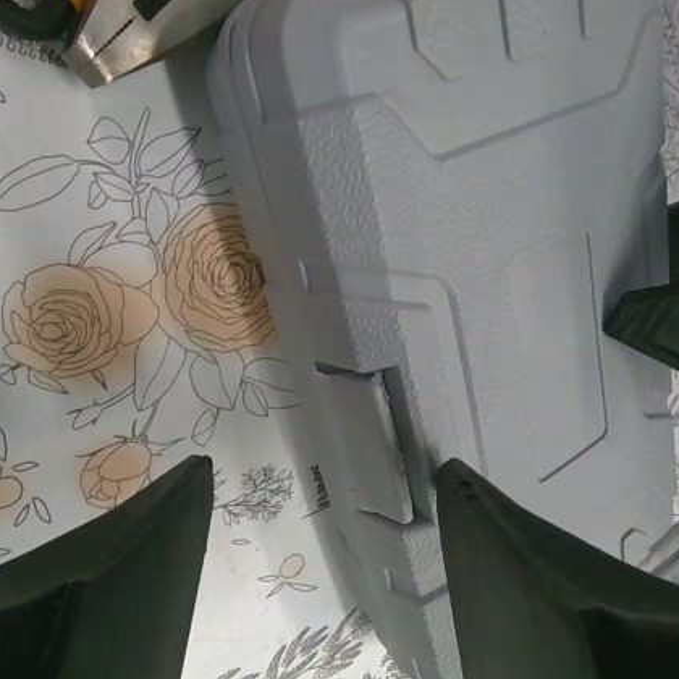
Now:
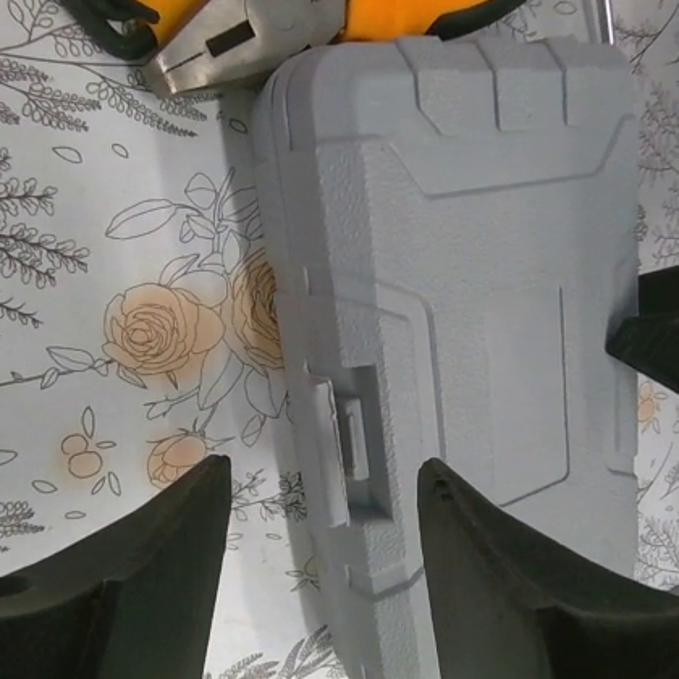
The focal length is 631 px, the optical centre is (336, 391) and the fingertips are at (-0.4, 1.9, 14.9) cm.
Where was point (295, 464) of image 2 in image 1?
[260, 460]
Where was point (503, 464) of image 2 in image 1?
[541, 438]
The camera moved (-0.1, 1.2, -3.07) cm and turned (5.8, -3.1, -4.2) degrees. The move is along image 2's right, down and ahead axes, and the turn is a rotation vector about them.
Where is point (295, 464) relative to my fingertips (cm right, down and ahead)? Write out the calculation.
In image 1: (260, 460)
Lens distortion: small
Without the rotation = (260, 460) rotated by (-5.8, 3.1, 4.2) degrees = (286, 520)
Parallax in y = 520 - 464 = 56 px
Pixels from centre = 520 - 391 = 129 px
Depth = (focal length * move down - pixels from centre * move ahead) / parallax = (631 * 1.2 - 129 * (-3.07)) / 56 = (757.2 - (-396.03)) / 56 = 1153.23 / 56 = 20.6 cm
Right of the camera = (x - centre x) * depth / focal length = (295 - 336) * 20.6 / 631 = -1.3 cm
Down from the camera = (y - centre y) * depth / focal length = (464 - 391) * 20.6 / 631 = 2.4 cm
From the fingertips = (right, down, depth) - fingertips = (-1.3, 2.4, 20.6) - (-0.4, 1.9, 14.9) = (-0.9, 0.5, 5.7) cm
Between the fingers? no
